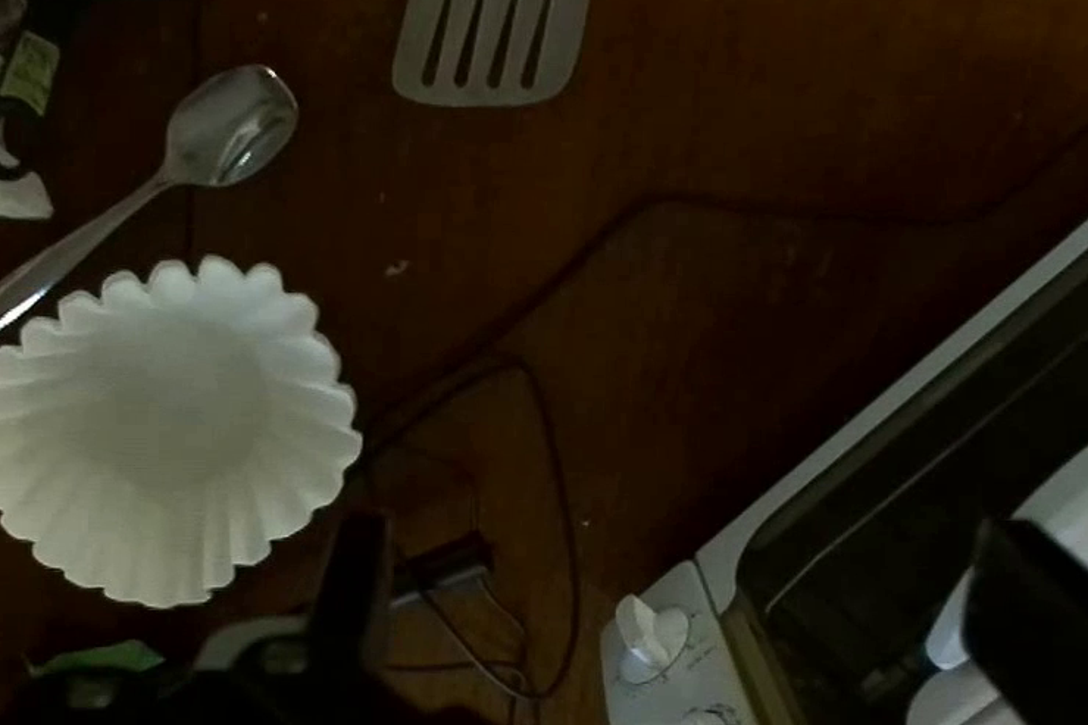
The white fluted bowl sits 19.5 inches from the camera.
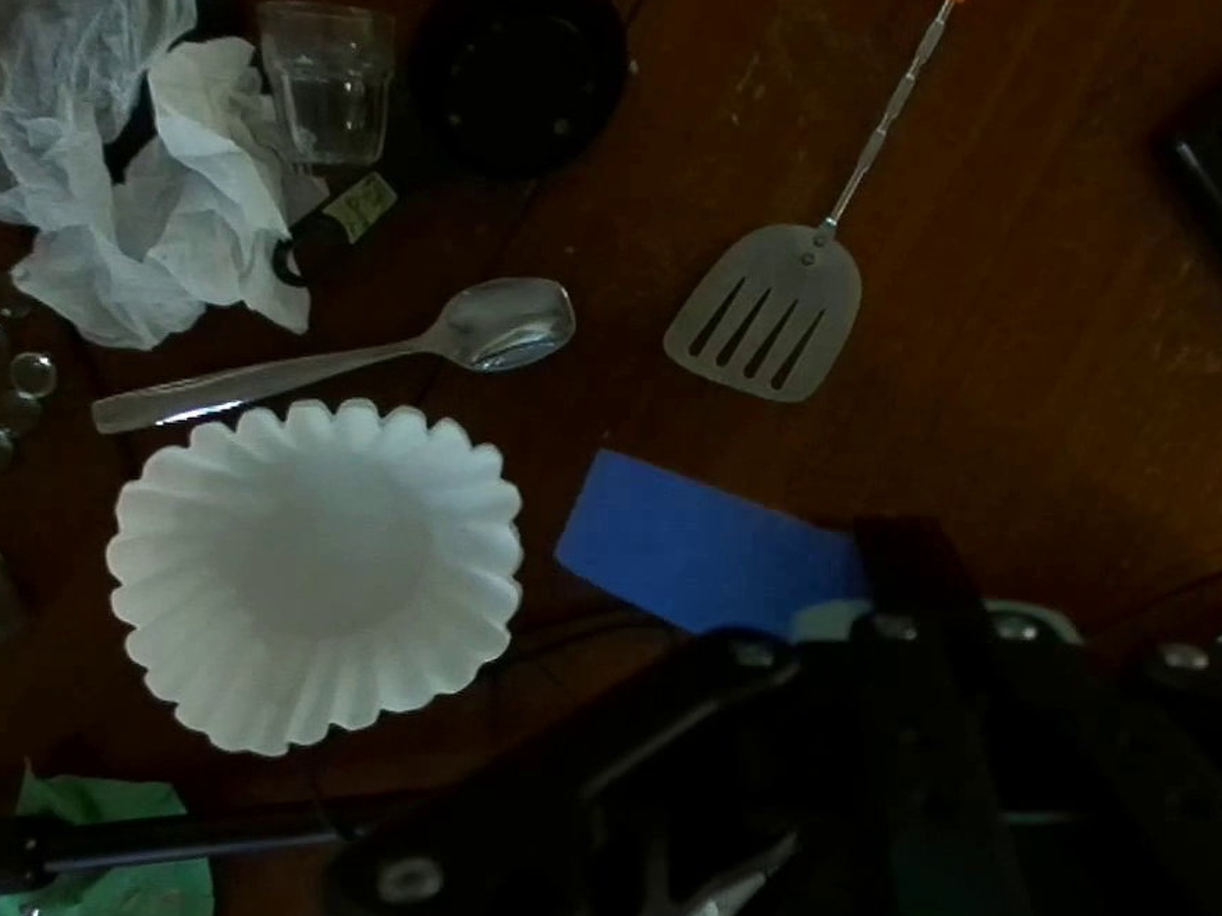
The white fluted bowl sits 17.9 inches from the camera.
